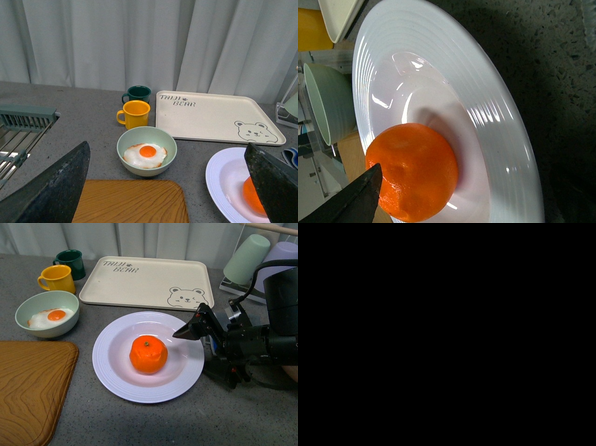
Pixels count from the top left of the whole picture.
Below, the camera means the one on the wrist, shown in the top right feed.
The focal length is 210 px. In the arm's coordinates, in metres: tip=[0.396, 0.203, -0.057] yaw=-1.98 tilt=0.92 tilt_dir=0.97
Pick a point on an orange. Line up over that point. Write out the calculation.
Orange: at (416, 172)
Where the gripper would land: (509, 146)
Gap right in the image ≈ -0.035 m
Gap up in the image ≈ -0.020 m
Image right, in the arm's axes = (cos(yaw), sin(yaw)) = (cos(-1.98), sin(-1.98)) = (-0.398, -0.917)
Image up, in the arm's axes = (-sin(yaw), cos(yaw)) = (0.917, -0.398)
Move = gap right · image right + gap up · image up = -0.035 · (-0.398, -0.917) + (-0.020) · (0.917, -0.398) = (-0.004, 0.040) m
New position = tip + move = (0.396, 0.203) + (-0.004, 0.040) = (0.392, 0.243) m
Distance to move = √((-0.004)² + 0.040²) = 0.040 m
Lined up before the move (within 0.02 m)? 0.040 ≥ 0.02, so no
